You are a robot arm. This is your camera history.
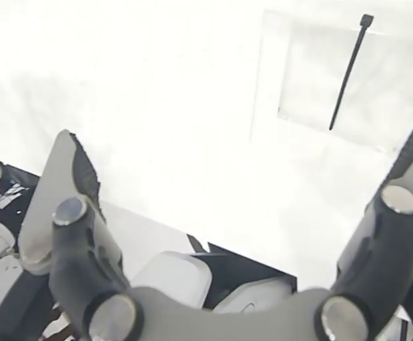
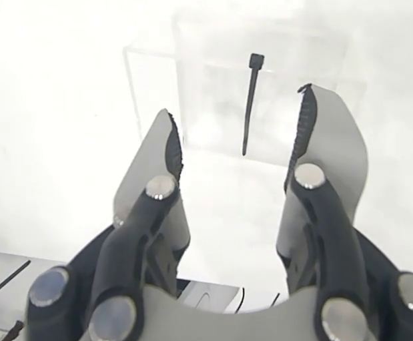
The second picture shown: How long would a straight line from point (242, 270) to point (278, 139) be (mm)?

About 167 mm

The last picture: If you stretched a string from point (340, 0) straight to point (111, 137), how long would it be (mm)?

About 172 mm

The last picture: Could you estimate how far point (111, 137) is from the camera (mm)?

About 223 mm

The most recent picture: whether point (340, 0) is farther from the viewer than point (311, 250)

Yes

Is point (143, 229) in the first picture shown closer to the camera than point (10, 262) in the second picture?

Yes

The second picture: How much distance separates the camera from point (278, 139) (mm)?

About 178 mm

